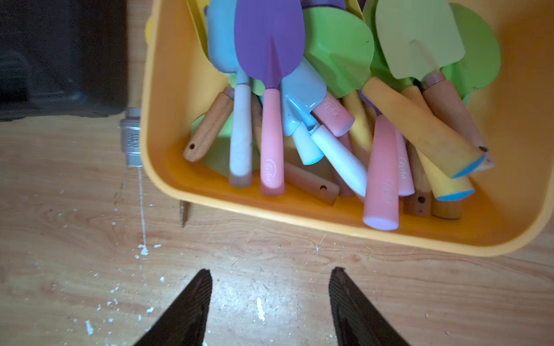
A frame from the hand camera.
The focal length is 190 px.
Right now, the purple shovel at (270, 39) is 199 mm from the gripper tips.
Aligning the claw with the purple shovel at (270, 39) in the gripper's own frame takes 3 mm to the left and 110 mm up.
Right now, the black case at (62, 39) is 308 mm from the gripper tips.
